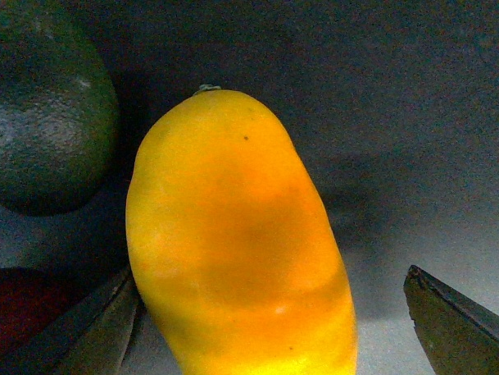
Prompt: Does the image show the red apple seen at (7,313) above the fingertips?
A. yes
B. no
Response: B.

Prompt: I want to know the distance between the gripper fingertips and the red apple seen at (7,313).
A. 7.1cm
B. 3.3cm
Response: A.

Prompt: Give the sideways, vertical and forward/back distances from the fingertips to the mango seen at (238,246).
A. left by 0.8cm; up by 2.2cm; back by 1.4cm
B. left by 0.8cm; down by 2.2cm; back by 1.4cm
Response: A.

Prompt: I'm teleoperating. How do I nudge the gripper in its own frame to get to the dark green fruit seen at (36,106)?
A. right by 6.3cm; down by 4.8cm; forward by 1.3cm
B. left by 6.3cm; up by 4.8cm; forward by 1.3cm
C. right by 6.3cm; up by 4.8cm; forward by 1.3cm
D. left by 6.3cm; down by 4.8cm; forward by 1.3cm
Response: B.

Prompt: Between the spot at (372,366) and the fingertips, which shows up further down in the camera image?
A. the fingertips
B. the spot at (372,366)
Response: B.

